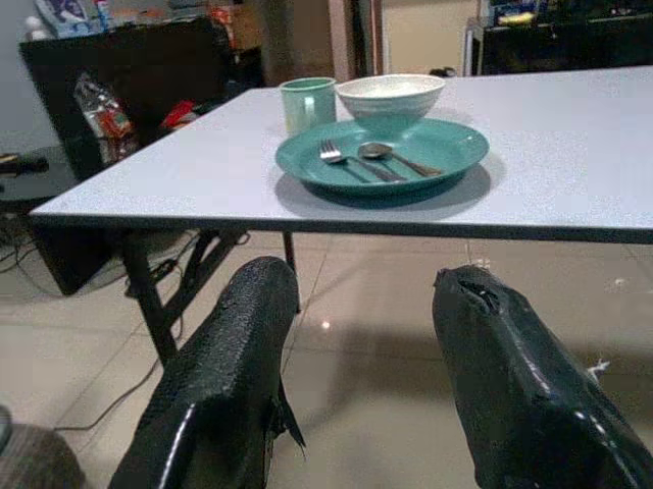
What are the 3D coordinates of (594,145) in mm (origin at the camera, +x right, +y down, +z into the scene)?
(308, -116, 484)

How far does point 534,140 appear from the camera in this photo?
0.513 m

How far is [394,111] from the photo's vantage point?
52.9cm

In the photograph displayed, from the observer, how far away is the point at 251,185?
471 millimetres

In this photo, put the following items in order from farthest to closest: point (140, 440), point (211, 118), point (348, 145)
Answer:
point (211, 118), point (348, 145), point (140, 440)

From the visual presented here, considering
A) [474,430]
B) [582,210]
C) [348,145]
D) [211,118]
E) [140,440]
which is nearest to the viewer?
[140,440]

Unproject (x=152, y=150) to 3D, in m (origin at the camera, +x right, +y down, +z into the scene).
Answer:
(-0.266, -0.142, 0.626)

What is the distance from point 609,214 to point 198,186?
41.4 cm

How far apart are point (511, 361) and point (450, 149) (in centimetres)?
43.1

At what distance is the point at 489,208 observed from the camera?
0.384 m

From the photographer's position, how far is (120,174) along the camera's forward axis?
552 millimetres

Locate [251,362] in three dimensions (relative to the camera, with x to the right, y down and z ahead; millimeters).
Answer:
(-12, 18, 63)

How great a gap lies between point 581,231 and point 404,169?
0.188 m

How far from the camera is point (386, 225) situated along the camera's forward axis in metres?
0.381

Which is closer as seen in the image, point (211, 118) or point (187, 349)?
point (187, 349)

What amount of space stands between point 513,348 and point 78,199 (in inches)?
21.63

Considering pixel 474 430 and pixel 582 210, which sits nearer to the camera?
pixel 474 430

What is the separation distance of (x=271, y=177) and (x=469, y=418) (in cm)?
42.8

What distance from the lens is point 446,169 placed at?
438mm

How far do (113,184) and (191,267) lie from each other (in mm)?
221

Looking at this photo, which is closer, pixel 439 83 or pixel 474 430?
pixel 474 430

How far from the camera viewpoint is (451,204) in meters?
0.396

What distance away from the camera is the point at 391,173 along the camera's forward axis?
45.4 centimetres
